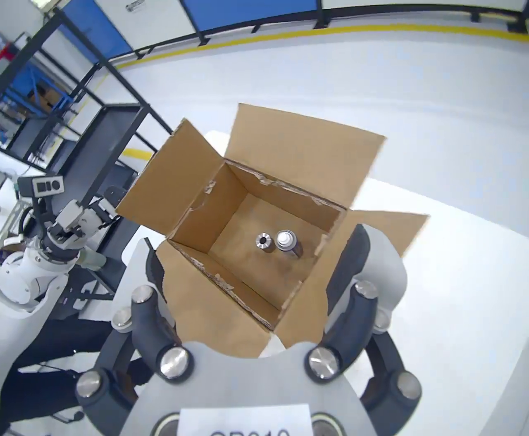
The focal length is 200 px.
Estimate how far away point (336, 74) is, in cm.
152.8
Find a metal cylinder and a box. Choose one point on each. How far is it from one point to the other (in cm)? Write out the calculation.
Metal cylinder: at (287, 242), depth ≈ 39.6 cm
Box: at (292, 171), depth ≈ 37.4 cm
Difference across the image ≈ 13.7 cm
Depth difference = 39.6 - 37.4 = 2.2 cm
Distance = √(difference across the image² + depth difference²) = √(13.7² + 2.2²) = 13.9 cm
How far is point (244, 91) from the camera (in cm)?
184.0
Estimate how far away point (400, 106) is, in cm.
121.9
